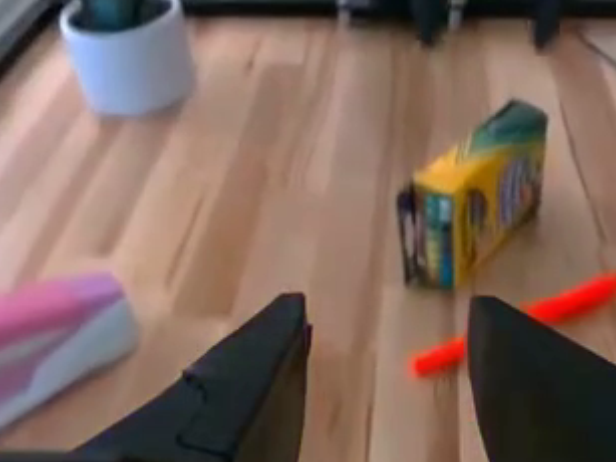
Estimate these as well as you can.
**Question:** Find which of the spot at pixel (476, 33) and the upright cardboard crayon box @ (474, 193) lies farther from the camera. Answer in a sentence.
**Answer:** The spot at pixel (476, 33) is further.

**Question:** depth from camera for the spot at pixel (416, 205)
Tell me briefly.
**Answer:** Maybe 36.7 centimeters.

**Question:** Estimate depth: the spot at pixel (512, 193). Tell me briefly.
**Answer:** Roughly 40.1 centimeters from the viewpoint.

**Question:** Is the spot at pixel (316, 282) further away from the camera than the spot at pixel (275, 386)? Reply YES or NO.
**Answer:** YES.

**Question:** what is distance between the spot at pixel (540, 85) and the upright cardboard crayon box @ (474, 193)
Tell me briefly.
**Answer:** Roughly 24.5 centimeters in a straight line.

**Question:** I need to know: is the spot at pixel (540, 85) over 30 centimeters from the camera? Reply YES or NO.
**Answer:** YES.

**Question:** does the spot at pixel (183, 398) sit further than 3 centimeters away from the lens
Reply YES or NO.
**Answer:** YES.

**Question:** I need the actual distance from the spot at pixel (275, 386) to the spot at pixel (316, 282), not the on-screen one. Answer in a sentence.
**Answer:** The distance is about 34.2 centimeters.

